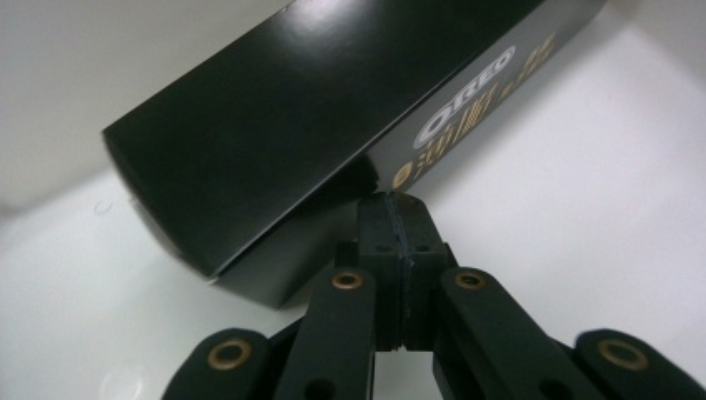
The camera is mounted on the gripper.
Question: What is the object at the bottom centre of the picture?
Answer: It is a black mechanical gripper with its jaws closed together.

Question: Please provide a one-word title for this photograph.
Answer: Packaging

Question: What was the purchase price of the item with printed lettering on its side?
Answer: The photo cannot show its price.

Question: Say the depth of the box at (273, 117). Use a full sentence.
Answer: The depth at the box at (273, 117) is 9.0 cm.

